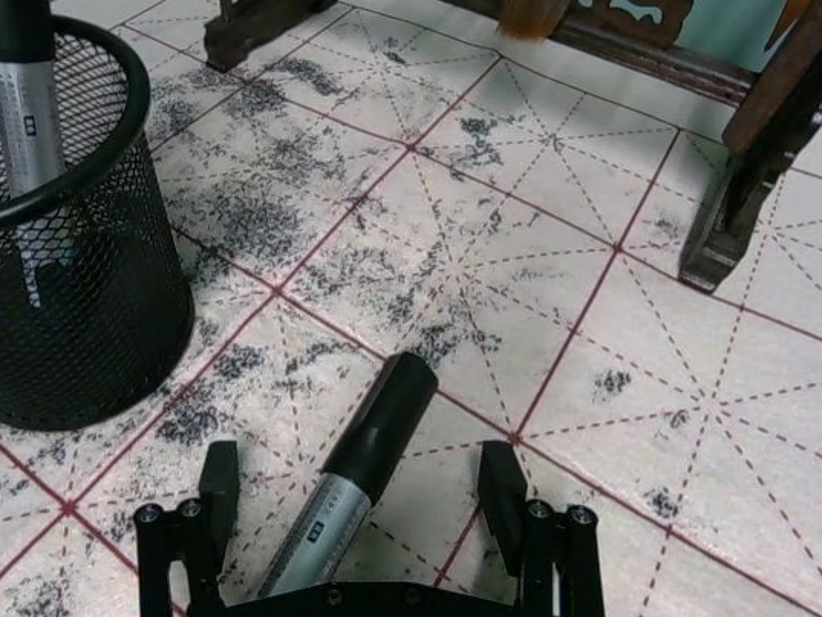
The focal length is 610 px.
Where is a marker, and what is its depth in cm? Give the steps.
Pixel: (360, 464)
Edge pixels: (323, 469), (377, 498)
Span in the image = sqrt((377 - 323)^2 + (498 - 469)^2) = 61 px
Actual span: about 1.7 cm
Distance = focal length * actual span / span in the image = 610 * 1.7 / 61 = 17.0 cm
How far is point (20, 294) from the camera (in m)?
0.15
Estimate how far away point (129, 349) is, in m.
0.18
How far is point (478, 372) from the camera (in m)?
0.21
